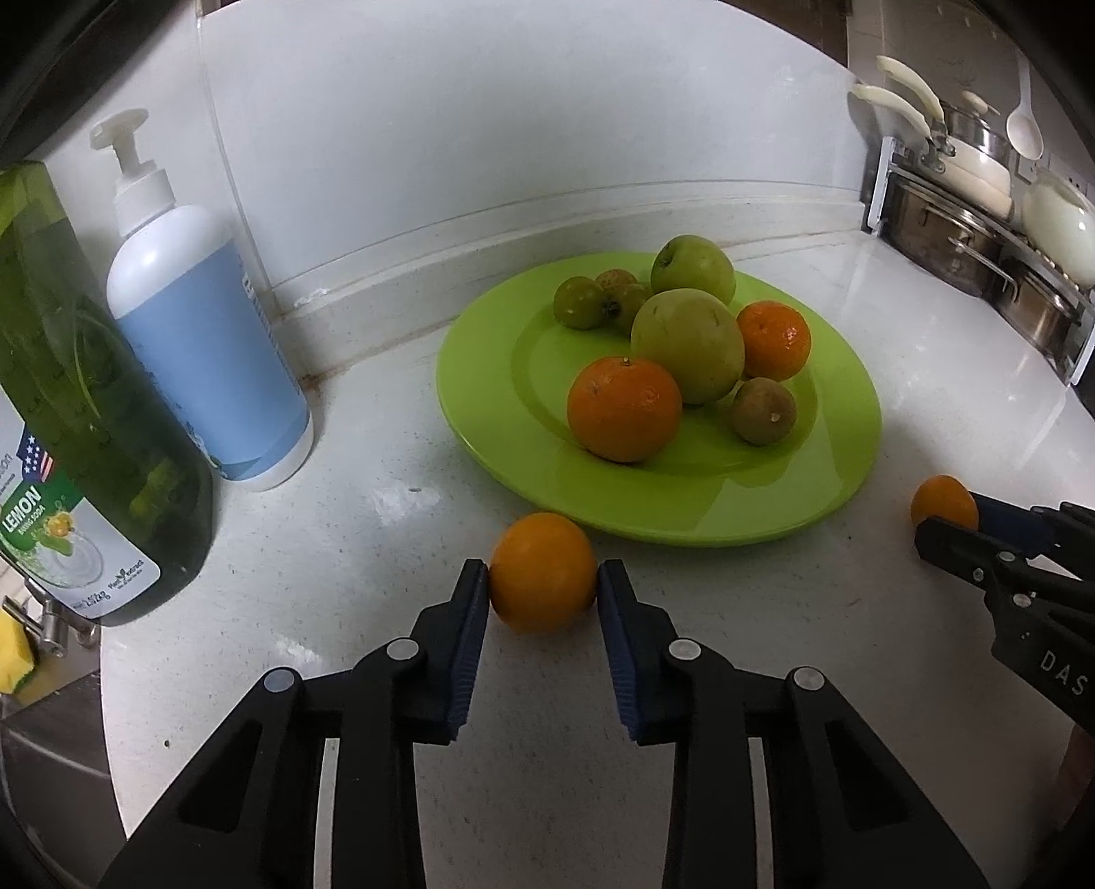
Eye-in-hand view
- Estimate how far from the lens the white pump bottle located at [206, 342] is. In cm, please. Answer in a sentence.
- Seen from the camera, the white pump bottle located at [206, 342] lies at a depth of 11.3 cm.
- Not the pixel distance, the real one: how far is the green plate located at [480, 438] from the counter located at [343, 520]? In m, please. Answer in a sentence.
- The segment joining the green plate located at [480, 438] and the counter located at [343, 520] has a length of 0.068 m.
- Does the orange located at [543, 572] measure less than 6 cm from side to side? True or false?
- true
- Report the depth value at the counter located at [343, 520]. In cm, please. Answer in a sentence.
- The counter located at [343, 520] appears at a camera distance of 15.9 cm.
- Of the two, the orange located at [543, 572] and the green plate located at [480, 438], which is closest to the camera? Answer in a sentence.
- When the orange located at [543, 572] and the green plate located at [480, 438] are compared by distance to the camera, the closer is the orange.
